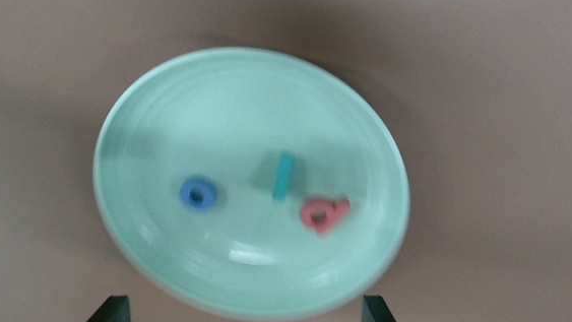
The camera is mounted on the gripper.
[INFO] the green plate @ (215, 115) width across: 192 mm.
